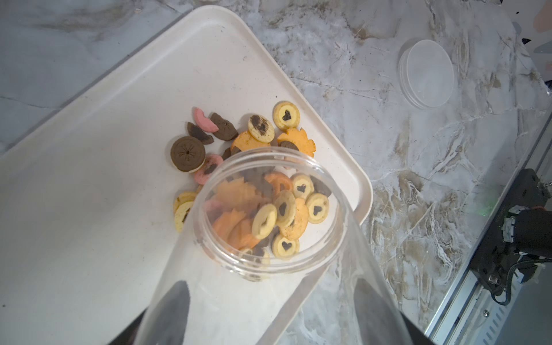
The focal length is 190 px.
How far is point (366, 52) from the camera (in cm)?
24.6
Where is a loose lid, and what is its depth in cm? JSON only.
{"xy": [427, 74], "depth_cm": 27.4}
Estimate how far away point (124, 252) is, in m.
0.17
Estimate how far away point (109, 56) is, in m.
0.17
